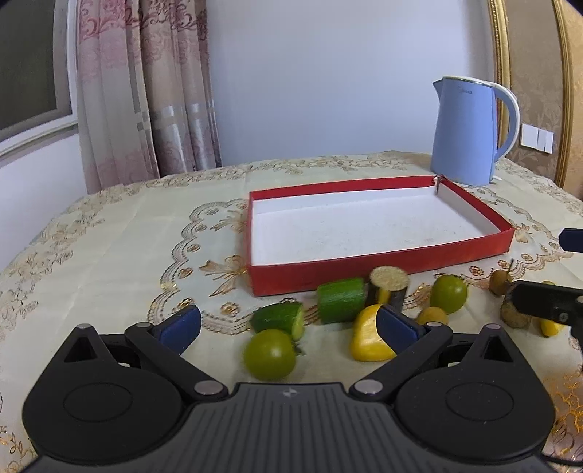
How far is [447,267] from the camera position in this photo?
25.7 cm

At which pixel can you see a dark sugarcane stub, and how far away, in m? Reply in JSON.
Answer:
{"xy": [388, 287], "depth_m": 0.199}

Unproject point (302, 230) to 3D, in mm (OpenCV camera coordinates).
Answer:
(16, -14, 340)

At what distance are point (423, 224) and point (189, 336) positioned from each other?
12.70 inches

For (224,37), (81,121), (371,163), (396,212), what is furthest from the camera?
(224,37)

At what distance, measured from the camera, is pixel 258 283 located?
23.5 centimetres

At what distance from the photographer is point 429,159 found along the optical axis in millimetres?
628

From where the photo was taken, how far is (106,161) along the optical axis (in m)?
0.711

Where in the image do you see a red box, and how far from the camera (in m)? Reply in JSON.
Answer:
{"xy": [346, 267], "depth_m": 0.233}

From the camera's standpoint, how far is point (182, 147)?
874 millimetres

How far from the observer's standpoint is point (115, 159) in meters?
0.717

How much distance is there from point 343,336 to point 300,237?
15.3 centimetres

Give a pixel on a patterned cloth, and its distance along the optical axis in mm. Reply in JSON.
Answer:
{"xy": [109, 247], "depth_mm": 340}

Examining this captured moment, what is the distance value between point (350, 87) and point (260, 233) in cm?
101.9

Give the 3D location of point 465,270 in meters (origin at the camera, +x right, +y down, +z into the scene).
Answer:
(0.191, 0.031, 0.252)

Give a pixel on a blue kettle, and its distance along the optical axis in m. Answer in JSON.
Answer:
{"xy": [468, 132], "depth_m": 0.438}

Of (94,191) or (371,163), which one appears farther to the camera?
(94,191)

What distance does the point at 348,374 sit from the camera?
17.0 centimetres

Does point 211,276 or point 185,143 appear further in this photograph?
point 185,143

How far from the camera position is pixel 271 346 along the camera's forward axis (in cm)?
16.4

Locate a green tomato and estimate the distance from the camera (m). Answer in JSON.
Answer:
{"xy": [269, 355], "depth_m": 0.161}

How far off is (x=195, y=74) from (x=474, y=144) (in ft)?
3.430
